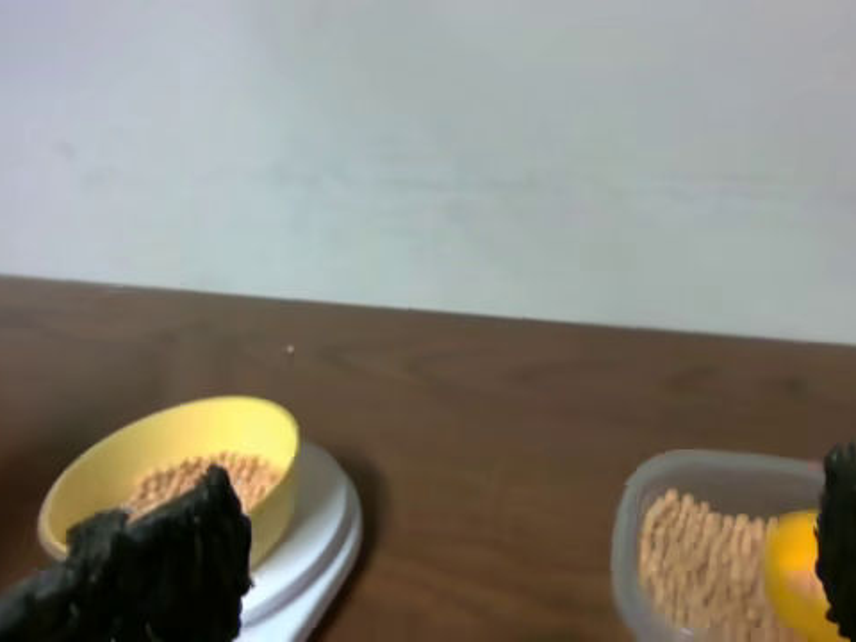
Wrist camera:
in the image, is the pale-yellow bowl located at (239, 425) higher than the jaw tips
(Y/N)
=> Y.
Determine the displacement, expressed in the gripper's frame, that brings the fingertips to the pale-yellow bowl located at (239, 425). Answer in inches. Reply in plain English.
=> The hand-frame displacement from the fingertips to the pale-yellow bowl located at (239, 425) is 6.6 in to the left, 5.2 in down and 8.5 in forward.
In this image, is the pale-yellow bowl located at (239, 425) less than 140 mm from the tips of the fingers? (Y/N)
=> N.
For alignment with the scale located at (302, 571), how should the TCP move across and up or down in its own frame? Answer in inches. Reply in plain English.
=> To center the scale located at (302, 571) on the tool axis, the gripper moves 4.4 in to the left and 6.8 in down.
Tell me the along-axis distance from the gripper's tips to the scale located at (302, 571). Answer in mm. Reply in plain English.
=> Along the tool axis, the scale located at (302, 571) sits beyond the tool tip by 144 mm.
